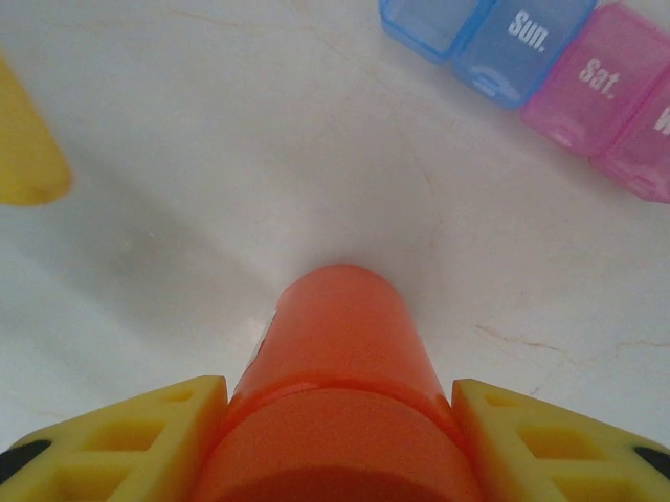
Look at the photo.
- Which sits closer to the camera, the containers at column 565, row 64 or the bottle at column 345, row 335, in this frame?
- The bottle.
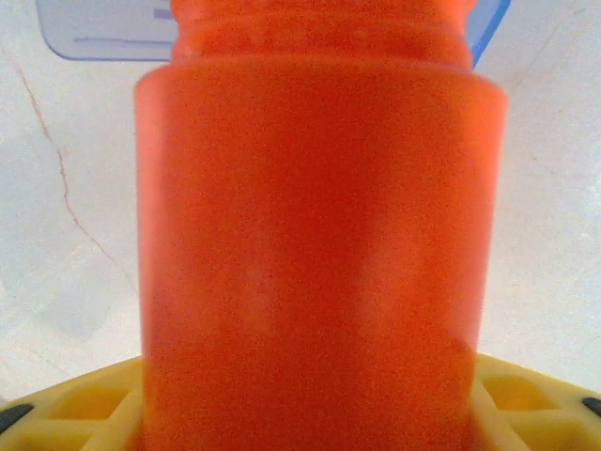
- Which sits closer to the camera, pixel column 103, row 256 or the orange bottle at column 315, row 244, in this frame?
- The orange bottle at column 315, row 244.
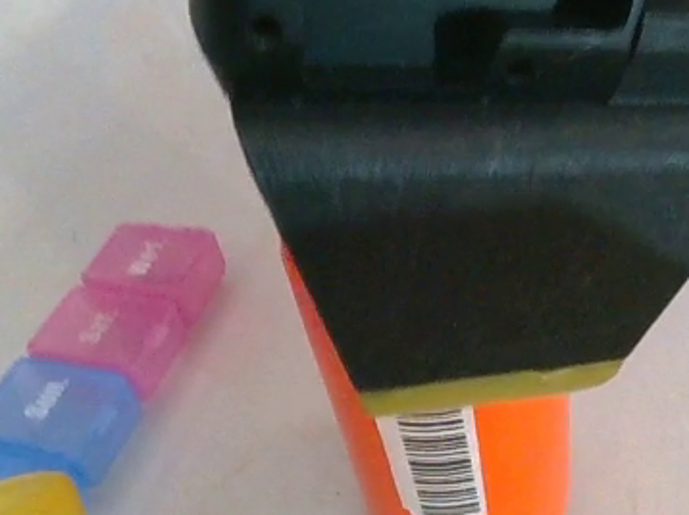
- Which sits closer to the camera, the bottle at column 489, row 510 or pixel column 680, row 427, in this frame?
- The bottle at column 489, row 510.
